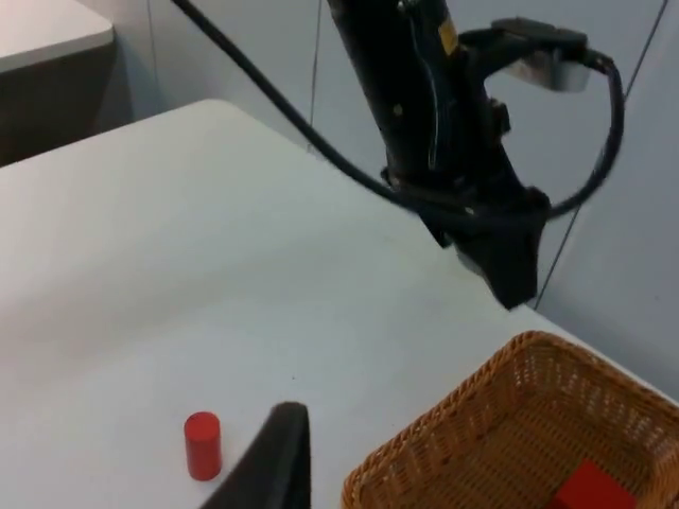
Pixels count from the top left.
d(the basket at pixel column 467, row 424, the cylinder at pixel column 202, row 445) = 233 millimeters
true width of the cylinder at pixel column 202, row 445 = 27 millimeters
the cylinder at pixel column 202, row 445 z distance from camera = 517 millimeters
